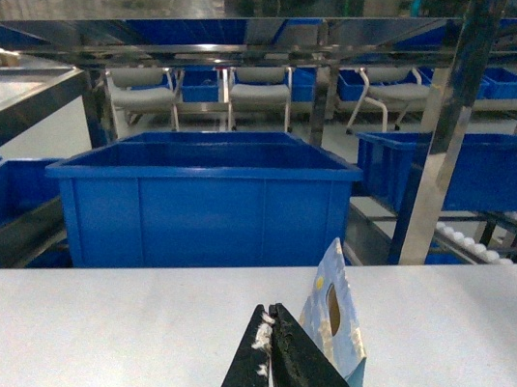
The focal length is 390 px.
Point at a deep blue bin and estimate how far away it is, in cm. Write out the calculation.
Position in the image: (152, 199)
Edges: (62, 199), (348, 199)
Apparent span = 348 - 62 = 286 px
Real span: about 43.5 cm
Depth = focal length * real span / apparent span = 390 * 43.5 / 286 = 59.3 cm
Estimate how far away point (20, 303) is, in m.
0.490
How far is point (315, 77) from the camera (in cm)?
110.3
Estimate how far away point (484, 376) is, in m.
0.391
